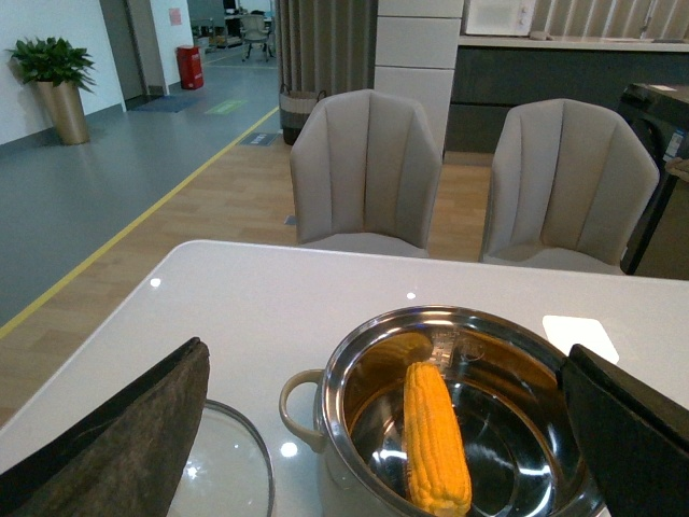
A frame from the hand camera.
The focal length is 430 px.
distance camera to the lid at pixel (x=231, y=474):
45.0 cm
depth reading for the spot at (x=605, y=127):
131.1 cm
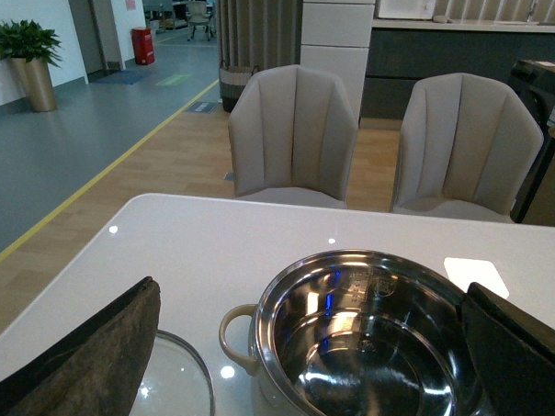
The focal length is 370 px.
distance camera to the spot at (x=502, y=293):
62.1 cm
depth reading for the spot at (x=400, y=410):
39.3 cm
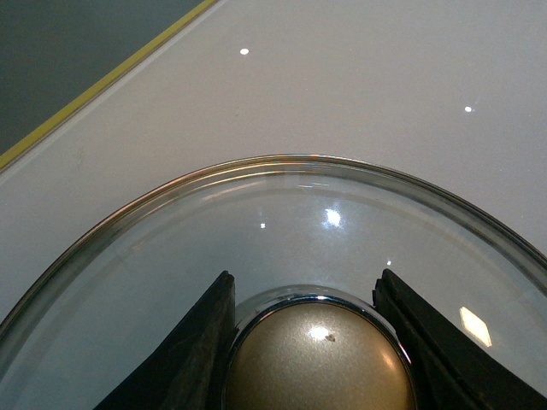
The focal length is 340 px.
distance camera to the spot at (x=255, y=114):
23.3 cm
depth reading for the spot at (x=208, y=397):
6.9 cm
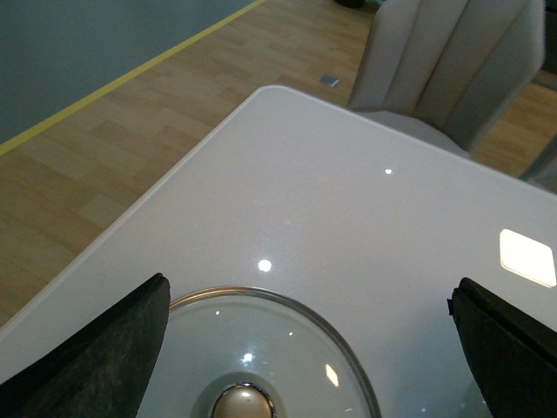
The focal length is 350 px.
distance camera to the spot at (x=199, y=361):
31.1 cm
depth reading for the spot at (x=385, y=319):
37.0 cm
